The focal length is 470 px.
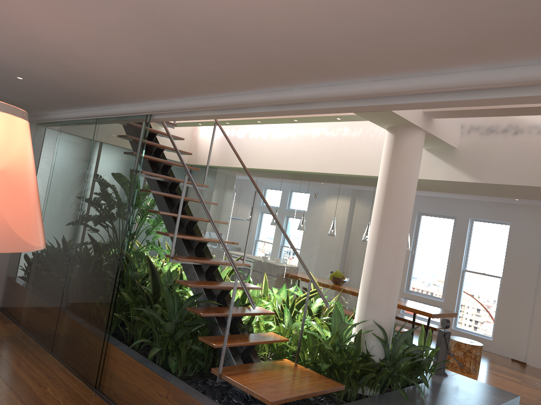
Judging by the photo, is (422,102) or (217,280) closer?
(422,102)

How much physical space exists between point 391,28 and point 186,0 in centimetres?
76

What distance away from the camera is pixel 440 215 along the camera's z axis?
9395 mm

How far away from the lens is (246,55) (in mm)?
2210

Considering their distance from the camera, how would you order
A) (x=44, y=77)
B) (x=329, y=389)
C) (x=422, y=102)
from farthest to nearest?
(x=44, y=77), (x=329, y=389), (x=422, y=102)

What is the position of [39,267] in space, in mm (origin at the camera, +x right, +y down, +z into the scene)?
(-2432, 686, 4929)

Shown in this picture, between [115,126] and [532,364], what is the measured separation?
7.51 metres

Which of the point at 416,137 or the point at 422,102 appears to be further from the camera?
the point at 416,137

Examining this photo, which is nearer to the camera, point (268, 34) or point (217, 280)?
point (268, 34)

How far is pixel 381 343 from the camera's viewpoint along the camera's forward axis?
12.5 feet

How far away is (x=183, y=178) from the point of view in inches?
295

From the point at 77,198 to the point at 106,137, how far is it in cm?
71

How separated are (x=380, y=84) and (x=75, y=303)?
134 inches

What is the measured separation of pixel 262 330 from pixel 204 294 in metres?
0.66

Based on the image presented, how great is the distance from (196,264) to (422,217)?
22.5 ft

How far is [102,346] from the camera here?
149 inches

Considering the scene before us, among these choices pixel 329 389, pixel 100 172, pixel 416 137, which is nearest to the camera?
pixel 329 389

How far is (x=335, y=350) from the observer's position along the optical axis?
376cm

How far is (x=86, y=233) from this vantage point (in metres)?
4.28

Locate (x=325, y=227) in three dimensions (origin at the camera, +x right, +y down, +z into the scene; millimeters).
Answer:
(649, 295, 5509)

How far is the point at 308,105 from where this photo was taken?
270 centimetres

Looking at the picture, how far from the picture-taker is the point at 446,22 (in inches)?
61.4

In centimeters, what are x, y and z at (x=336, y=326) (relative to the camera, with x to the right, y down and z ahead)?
(54, 102, 384)
